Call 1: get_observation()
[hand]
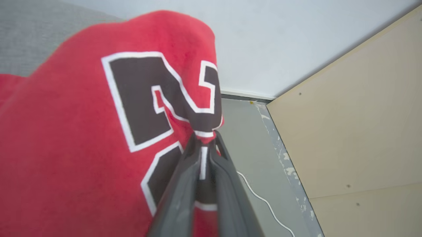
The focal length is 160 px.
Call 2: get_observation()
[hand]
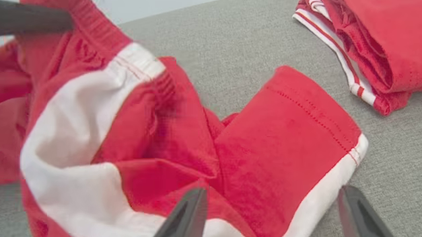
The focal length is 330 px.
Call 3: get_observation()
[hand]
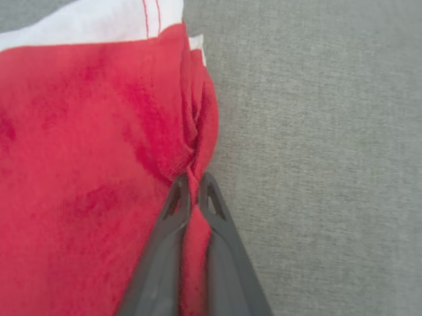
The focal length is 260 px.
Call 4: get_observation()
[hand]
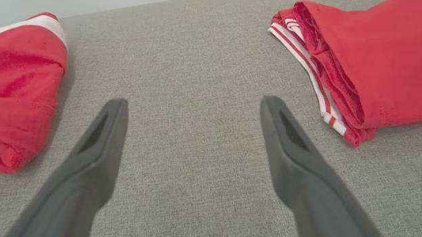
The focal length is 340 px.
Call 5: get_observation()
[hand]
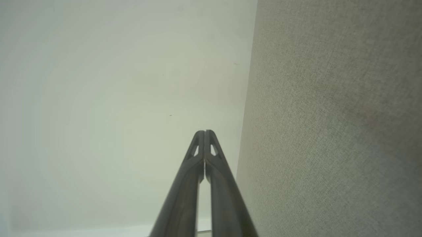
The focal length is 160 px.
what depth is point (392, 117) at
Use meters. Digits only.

0.106

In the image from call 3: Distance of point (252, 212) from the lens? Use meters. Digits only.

0.114

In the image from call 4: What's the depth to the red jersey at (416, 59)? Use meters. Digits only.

0.259

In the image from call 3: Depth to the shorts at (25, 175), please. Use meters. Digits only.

0.106

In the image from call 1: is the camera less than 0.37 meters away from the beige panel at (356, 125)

No.

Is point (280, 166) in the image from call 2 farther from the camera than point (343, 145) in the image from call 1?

No.

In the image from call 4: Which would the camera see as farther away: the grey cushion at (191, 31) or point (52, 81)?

grey cushion at (191, 31)

